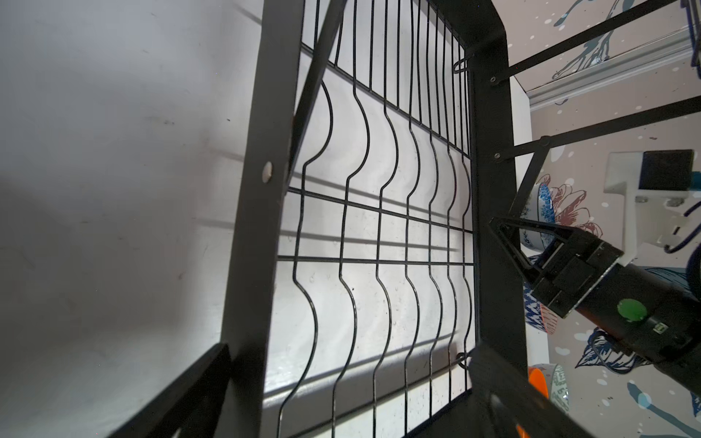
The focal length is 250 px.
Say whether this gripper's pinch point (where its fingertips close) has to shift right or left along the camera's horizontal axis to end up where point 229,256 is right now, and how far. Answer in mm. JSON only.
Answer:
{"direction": "left", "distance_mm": 68}

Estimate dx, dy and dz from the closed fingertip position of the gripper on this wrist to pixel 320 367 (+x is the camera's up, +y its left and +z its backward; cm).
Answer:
(-5.1, 1.9, -8.0)

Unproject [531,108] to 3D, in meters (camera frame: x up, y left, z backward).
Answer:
(0.280, -0.521, -0.703)

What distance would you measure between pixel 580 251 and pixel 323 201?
0.23 metres

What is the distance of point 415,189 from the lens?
0.26m

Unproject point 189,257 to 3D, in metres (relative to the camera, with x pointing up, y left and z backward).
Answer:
(-0.022, 0.084, -0.129)

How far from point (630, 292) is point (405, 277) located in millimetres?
174

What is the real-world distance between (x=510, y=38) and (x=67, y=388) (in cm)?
76.5

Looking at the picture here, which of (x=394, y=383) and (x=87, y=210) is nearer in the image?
(x=87, y=210)

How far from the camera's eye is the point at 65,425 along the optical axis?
0.10 metres

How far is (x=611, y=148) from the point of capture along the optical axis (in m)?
0.57

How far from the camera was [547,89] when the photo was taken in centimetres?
66.3

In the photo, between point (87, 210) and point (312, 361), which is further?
point (312, 361)

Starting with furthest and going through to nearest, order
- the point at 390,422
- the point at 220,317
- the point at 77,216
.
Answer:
the point at 390,422
the point at 220,317
the point at 77,216

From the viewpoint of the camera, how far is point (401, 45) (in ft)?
0.84

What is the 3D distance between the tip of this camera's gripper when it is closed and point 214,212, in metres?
0.10

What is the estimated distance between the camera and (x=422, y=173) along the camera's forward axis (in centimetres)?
26.7

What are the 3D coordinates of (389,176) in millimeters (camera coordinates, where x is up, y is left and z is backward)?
(33, -37, -228)

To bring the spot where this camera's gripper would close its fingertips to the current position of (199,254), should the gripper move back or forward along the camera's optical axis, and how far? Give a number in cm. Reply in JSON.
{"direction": "forward", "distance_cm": 3.8}

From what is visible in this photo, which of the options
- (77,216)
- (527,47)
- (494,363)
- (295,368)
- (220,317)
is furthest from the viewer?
(527,47)

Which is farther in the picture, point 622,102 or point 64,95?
point 622,102

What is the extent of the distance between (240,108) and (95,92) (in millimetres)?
64

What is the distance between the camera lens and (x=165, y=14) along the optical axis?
131 mm

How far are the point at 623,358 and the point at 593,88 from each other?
0.58 m

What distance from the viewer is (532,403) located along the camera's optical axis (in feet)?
0.21

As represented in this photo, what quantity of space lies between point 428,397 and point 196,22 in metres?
0.34

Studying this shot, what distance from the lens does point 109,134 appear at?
0.11 meters
